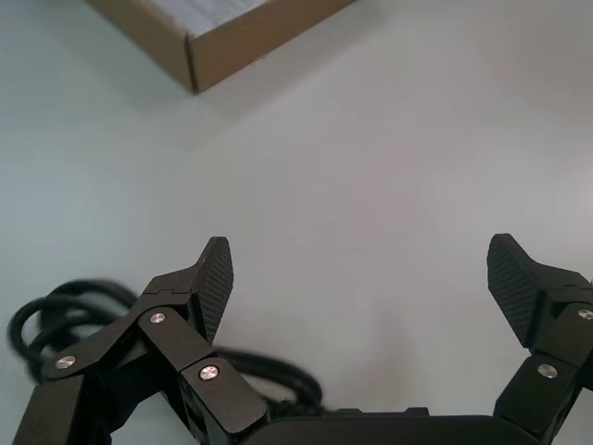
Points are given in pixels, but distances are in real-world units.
Euclidean the point at (406, 183)–the point at (363, 317) = 5 inches.
range the point at (497, 194) to the point at (145, 58) = 12 inches.
real distance the point at (440, 310) to the point at (518, 35) = 13 inches.
farther item, the point at (297, 311) vs the point at (497, 194) = The point at (497, 194).
depth reading for the point at (363, 317) = 10 inches.
the point at (406, 183) camera depth = 12 inches.
